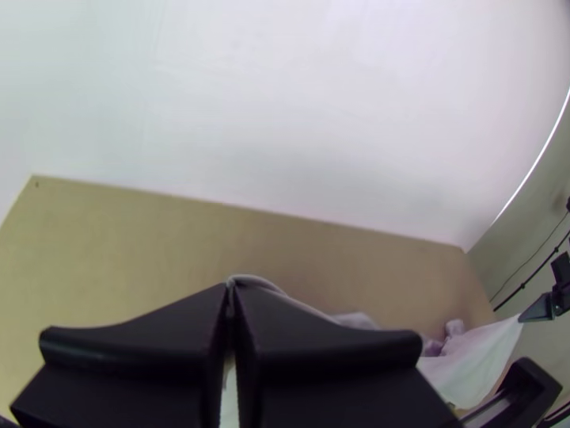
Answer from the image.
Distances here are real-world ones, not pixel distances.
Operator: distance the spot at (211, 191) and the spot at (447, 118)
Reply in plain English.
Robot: About 0.513 meters, straight-line.
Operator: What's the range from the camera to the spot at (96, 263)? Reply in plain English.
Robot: Looks like 0.291 meters.
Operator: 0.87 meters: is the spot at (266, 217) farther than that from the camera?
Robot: No
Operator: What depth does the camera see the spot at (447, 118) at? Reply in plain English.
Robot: Somewhere near 0.487 meters.
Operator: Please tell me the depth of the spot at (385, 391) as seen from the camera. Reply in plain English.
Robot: It's about 0.038 meters away.
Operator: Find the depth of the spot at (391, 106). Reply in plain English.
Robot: About 0.441 meters from the camera.
